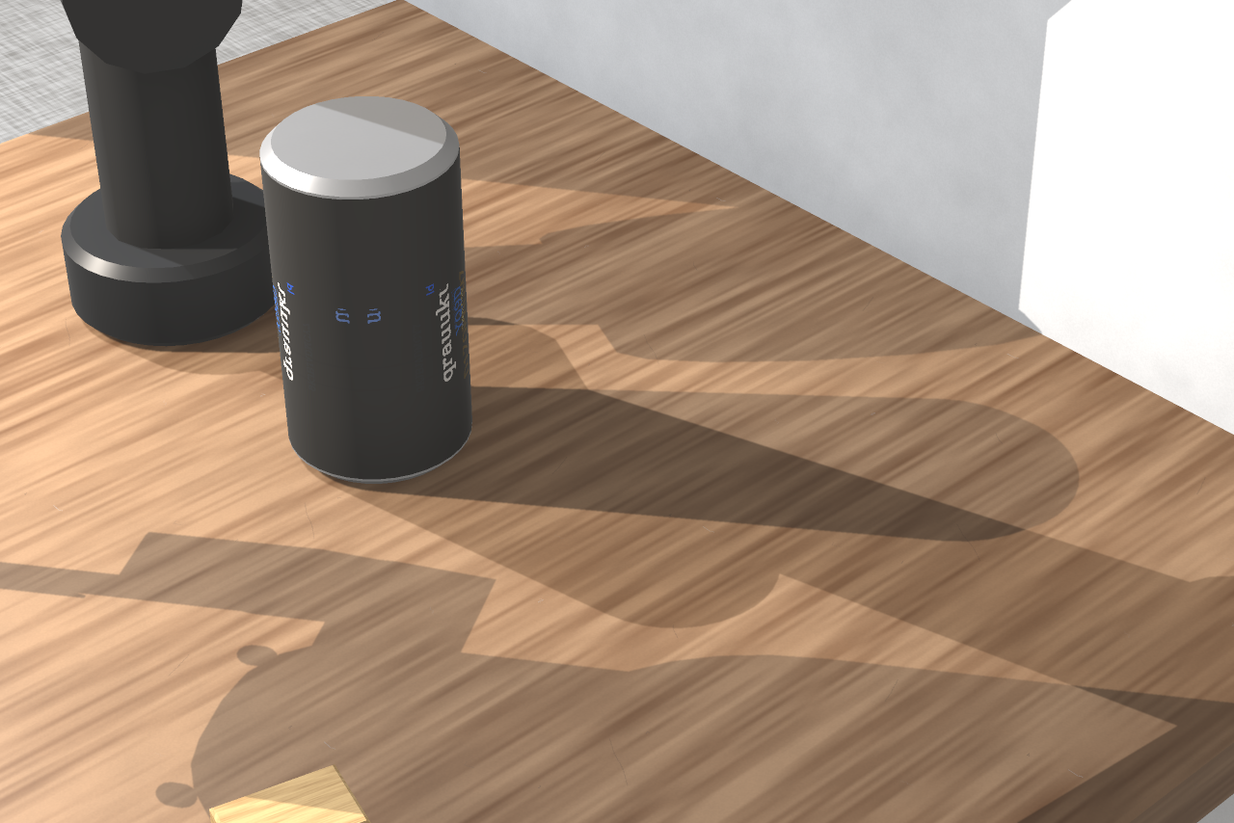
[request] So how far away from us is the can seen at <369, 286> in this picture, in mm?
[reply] 762 mm.
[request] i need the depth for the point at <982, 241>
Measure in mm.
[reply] Roughly 896 mm from the viewpoint.
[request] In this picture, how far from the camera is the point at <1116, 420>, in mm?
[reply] It's about 844 mm away.
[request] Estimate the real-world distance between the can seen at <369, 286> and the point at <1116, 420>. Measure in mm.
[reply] Estimated: 279 mm.
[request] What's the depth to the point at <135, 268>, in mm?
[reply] Its depth is about 866 mm.
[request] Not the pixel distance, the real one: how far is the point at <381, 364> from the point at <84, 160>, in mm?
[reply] Around 287 mm, point to point.
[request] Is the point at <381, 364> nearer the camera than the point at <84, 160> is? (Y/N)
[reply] Y.
